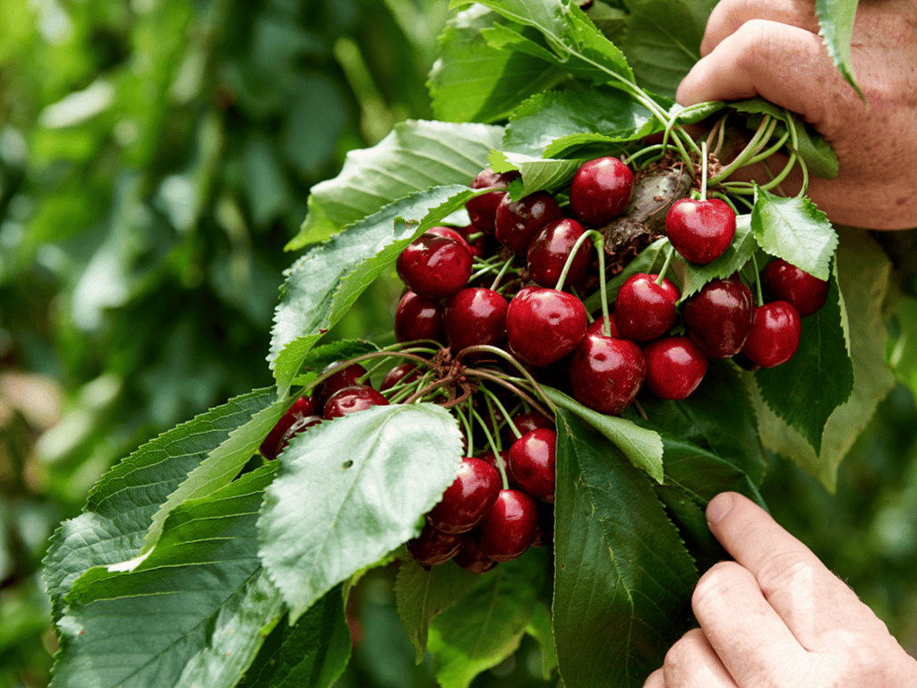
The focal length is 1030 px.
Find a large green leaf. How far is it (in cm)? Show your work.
Pixel: (175, 604)
Endpoints: (55, 687), (273, 474)
Size in the image = sqrt((273 - 55)^2 + (687 - 474)^2) = 305 px
Physical size ≈ 8.2 cm
Depth = focal length * physical size / size in the image = 1030 * 8.2 / 305 = 27.7 cm
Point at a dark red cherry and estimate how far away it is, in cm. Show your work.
Pixel: (544, 324)
Endpoints: (508, 341), (584, 307)
Size in the image = sqrt((584 - 508)^2 + (341 - 307)^2) = 83 px
Physical size ≈ 2.4 cm
Depth = focal length * physical size / size in the image = 1030 * 2.4 / 83 = 29.8 cm
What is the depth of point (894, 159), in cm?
38.0
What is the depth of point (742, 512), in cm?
32.8
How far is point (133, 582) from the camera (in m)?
0.28
